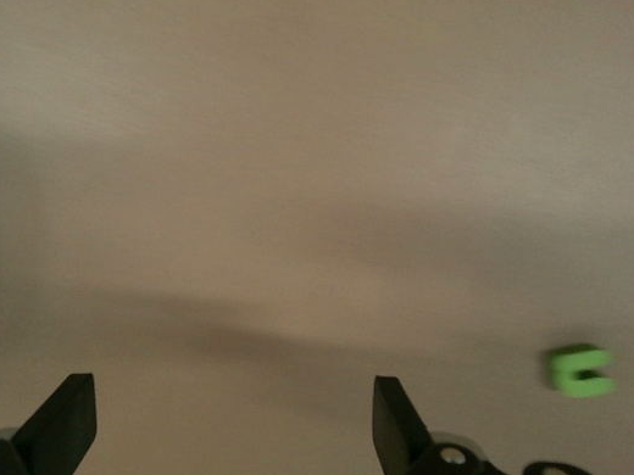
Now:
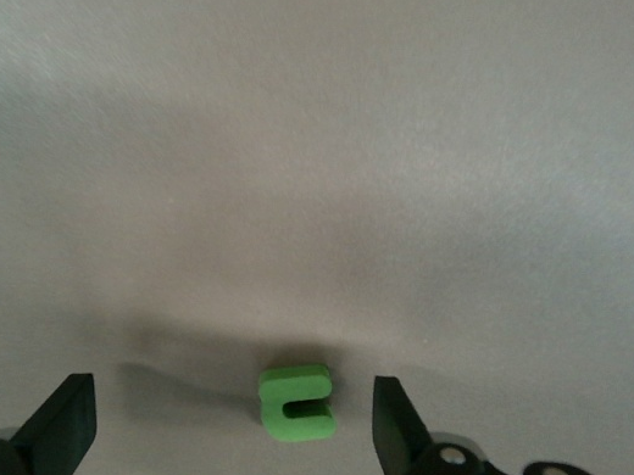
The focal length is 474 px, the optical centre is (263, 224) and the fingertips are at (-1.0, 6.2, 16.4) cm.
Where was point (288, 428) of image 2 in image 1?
[576, 387]
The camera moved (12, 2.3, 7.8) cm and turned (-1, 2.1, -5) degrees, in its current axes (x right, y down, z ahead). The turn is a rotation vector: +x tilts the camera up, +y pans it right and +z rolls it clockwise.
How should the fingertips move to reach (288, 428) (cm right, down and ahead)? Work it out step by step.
In image 1: (576, 387)
Lens distortion: small
With the camera's turn undone = (576, 387) rotated by (1, -2.1, 5) degrees = (535, 399)
Shift in x = 535 - 288 = 247 px
Pixels from centre = 535 - 263 = 272 px
Depth = (focal length · move right - pixels from centre · move ahead) / shift = (474 · 12 - 272 · 7.8) / 247 = (5688 - 2121.6) / 247 = 3566.4 / 247 = 14.4 cm
Right of the camera = (x - centre x) · depth / focal length = (288 - 263) · 14.4 / 474 = 0.8 cm
Down from the camera = (y - centre y) · depth / focal length = (428 - 224) · 14.4 / 474 = 6.2 cm
Offset = (right, down, depth) - fingertips = (0.8, 6.2, 14.4) - (-1.0, 6.2, 16.4) = (1.8, 0.0, -2.0) cm
Between the fingers? yes
